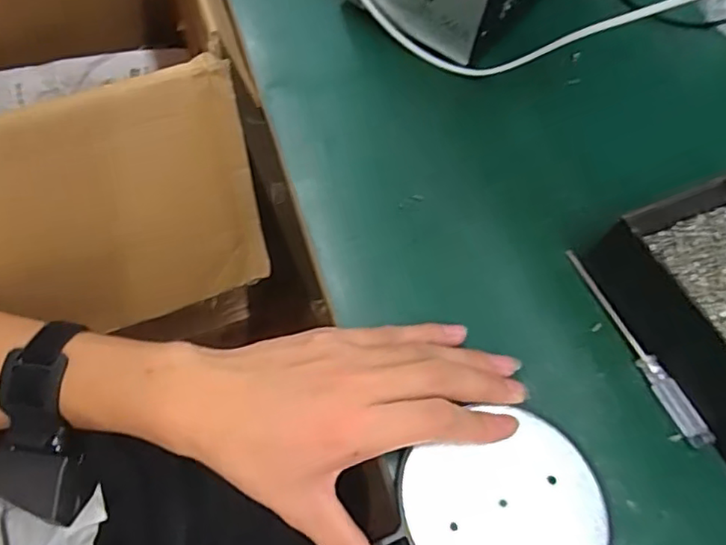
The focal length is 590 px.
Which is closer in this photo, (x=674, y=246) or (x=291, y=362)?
(x=291, y=362)

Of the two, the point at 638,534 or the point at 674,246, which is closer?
the point at 638,534

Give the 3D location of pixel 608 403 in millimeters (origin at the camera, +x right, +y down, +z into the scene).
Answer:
(125, 68, 352)

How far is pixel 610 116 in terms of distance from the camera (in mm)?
429

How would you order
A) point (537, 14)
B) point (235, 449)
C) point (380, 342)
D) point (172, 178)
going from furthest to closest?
point (537, 14)
point (172, 178)
point (380, 342)
point (235, 449)

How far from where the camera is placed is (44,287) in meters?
0.38

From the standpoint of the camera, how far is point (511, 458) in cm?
32.5

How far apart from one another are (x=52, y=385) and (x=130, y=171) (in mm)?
139

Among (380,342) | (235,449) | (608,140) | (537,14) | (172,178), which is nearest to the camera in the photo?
(235,449)

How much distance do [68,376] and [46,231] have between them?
0.372ft

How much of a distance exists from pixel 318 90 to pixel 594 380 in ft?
0.85

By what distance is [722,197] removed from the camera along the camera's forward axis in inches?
15.70

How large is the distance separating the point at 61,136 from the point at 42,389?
14.5 centimetres

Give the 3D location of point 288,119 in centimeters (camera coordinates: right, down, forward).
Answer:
(-5.7, -11.2, 42.1)

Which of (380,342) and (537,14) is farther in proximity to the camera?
(537,14)

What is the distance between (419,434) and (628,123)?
265 mm

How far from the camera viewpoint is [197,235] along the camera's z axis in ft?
1.34

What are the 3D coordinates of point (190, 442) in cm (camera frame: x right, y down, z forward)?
(-8.9, 8.5, 29.2)

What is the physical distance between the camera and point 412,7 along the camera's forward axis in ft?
1.38

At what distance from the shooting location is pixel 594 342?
1.201ft

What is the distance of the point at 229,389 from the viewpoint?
0.973 feet

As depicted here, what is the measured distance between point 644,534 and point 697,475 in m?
0.04

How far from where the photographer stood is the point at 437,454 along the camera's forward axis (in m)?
0.32
